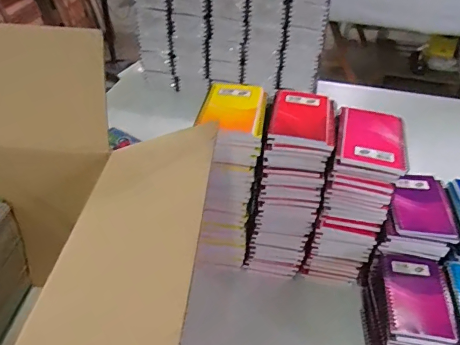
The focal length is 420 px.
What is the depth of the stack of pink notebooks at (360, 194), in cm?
68.9
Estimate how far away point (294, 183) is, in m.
0.66
